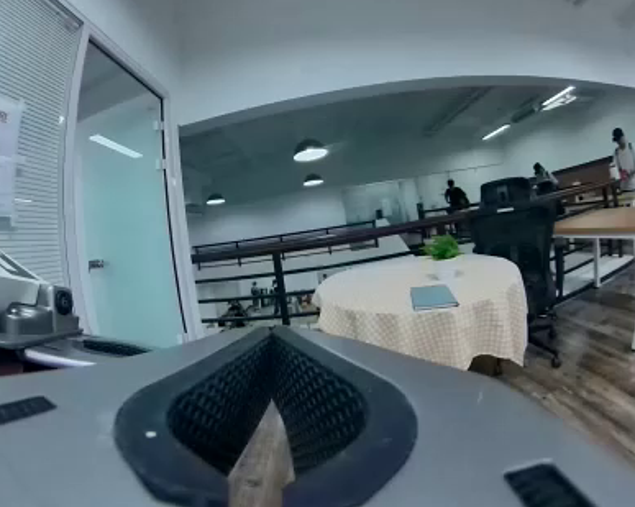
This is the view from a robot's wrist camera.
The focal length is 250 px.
How far off is the notebook at pixel (433, 299) from the spot at (145, 263) (m)? No need to be exact. 1.8
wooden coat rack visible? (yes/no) no
Relative to the camera, is the spot at (379, 130) nearer than the spot at (312, 27)? (yes/no) no
